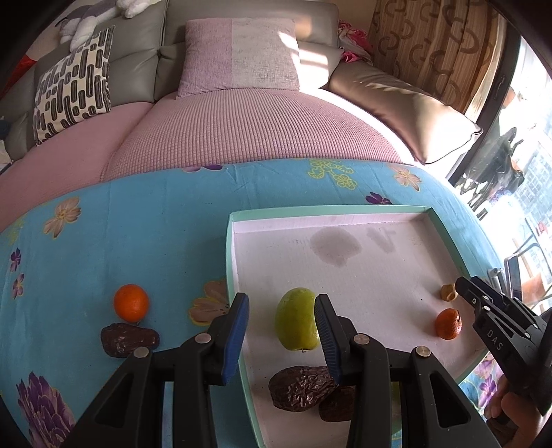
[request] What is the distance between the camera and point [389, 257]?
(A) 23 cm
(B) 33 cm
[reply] A
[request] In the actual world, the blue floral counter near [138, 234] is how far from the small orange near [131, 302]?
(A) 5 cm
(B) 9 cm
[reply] B
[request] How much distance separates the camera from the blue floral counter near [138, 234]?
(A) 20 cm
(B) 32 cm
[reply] A
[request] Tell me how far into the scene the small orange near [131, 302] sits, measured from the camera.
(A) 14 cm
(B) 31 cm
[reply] A
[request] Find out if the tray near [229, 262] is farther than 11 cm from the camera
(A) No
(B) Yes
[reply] B
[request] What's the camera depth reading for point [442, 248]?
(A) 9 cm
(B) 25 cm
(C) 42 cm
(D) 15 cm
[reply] B
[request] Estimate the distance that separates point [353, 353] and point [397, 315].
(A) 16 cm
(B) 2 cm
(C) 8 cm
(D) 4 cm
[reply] A
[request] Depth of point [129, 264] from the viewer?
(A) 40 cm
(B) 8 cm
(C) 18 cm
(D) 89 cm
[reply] C
